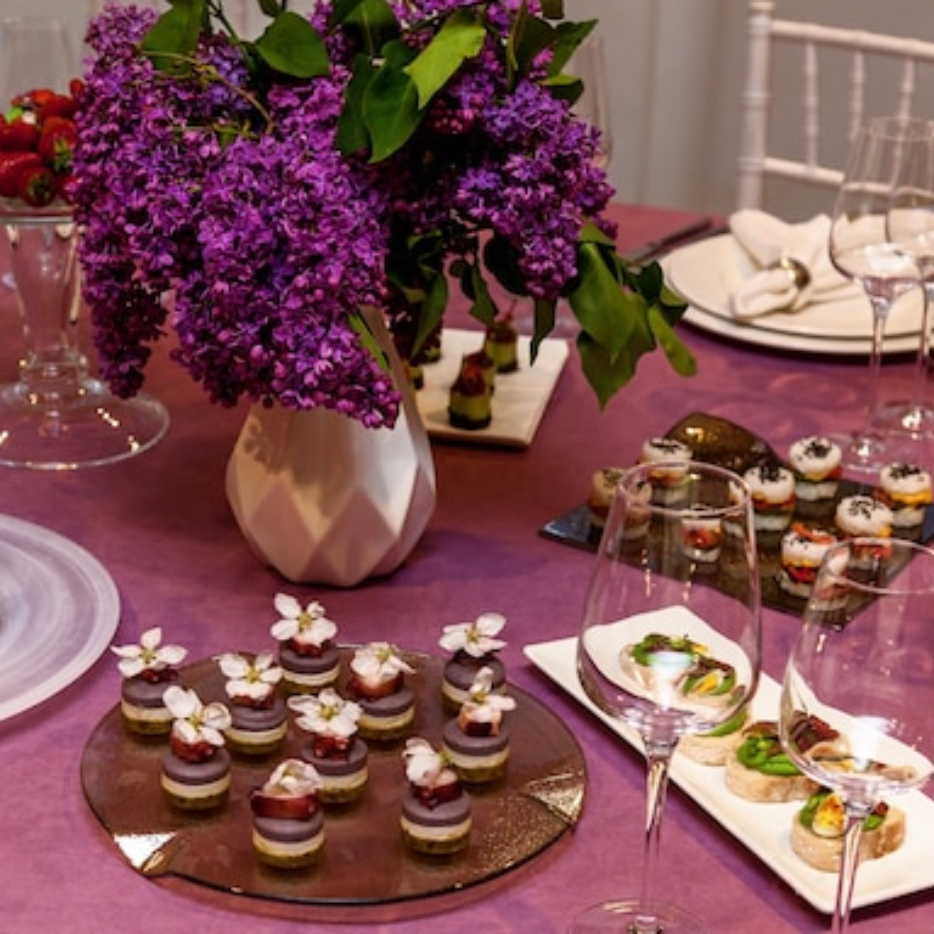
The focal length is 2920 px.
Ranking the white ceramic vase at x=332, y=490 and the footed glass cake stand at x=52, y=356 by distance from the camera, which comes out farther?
the footed glass cake stand
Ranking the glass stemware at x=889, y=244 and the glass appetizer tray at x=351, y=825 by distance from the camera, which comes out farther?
the glass stemware
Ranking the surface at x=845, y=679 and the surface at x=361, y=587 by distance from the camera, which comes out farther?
the surface at x=361, y=587
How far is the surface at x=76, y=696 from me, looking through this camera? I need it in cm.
163 centimetres
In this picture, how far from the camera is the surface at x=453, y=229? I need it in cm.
166 centimetres
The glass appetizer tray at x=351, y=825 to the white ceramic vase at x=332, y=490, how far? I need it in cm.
27 centimetres
